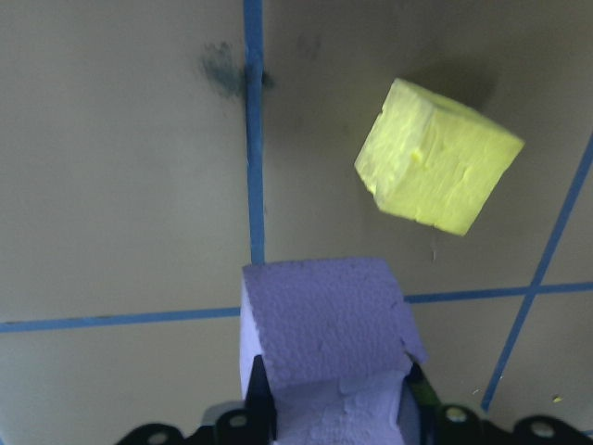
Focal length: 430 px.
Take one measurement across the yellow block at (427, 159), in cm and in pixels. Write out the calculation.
Real span ≈ 7.9 cm
Edge pixels: (370, 132), (490, 190)
Apparent span = √((490 - 370)² + (190 - 132)²) = 133 px
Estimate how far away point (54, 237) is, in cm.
28.7
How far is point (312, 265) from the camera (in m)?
0.16
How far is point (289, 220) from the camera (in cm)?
30.4
